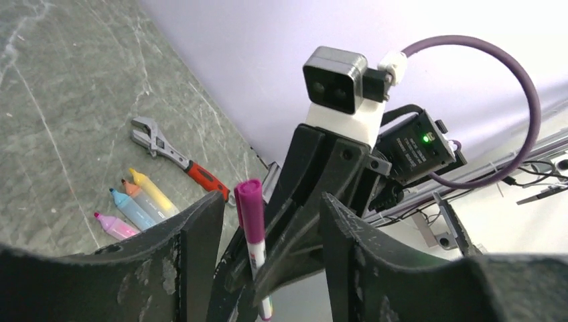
An arrow in the image starts at the magenta pen cap near x=249, y=188 and ends at the blue cap near x=121, y=197. Ignoring vertical movement, which way does it point, right or left? Format: JSON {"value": "left"}
Moving at the same steady speed straight from the camera, which could the gripper reach first, the magenta pen cap near x=249, y=188 or the blue cap near x=121, y=197? Format: JSON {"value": "the magenta pen cap"}
If you moved straight from the lens to each object at the same pace, which trip, to the blue cap near x=121, y=197 or the magenta pen cap near x=249, y=188, would be quicker? Format: JSON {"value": "the magenta pen cap"}
A bar sliding in from the right side of the image would reach which one last, the blue cap near x=121, y=197 or the magenta pen cap near x=249, y=188? Format: JSON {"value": "the blue cap"}
